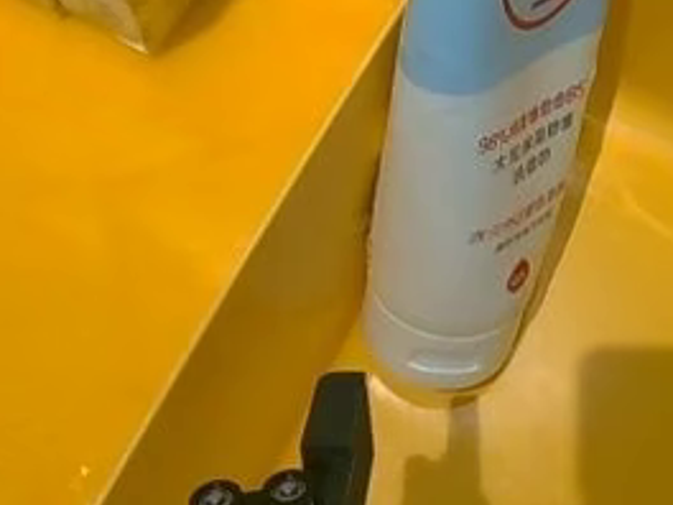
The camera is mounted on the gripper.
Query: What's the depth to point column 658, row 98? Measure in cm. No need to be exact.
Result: I'd estimate 33 centimetres.
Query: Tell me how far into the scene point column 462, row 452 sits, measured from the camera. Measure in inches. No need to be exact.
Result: It's roughly 13 inches from the lens.
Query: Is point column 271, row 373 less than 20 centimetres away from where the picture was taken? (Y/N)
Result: N
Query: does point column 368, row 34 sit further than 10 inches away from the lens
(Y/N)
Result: Y
